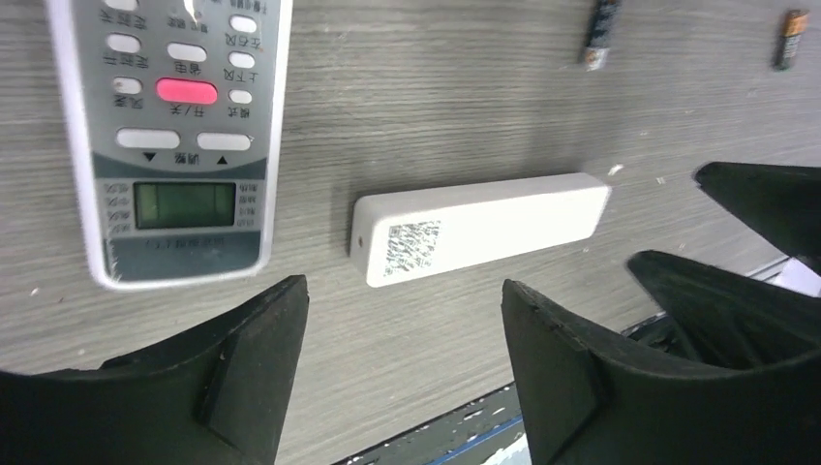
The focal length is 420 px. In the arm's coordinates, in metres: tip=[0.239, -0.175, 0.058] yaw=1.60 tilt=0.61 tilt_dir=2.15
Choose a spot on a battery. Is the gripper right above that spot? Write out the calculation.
Battery: pixel (791, 43)
Spot straight below the gripper: (368, 248)
Error right in the picture: about 0.327 m
Error up in the picture: about 0.052 m
Picture right, in the arm's axes = (cos(yaw), sin(yaw)) = (cos(1.60), sin(1.60)) = (-0.029, 1.000)
Picture up, in the arm's axes = (-sin(yaw), cos(yaw)) = (-1.000, -0.029)
Move = error right * picture right + error up * picture up = 0.327 * (-0.029, 1.000) + 0.052 * (-1.000, -0.029) = (-0.061, 0.325) m
New position = tip + move = (0.239, -0.175) + (-0.061, 0.325) = (0.178, 0.150) m
Distance to move = sqrt((-0.061)^2 + 0.325^2) = 0.331 m
Lined up (within 0.02 m)? 0.331 >= 0.02, so no
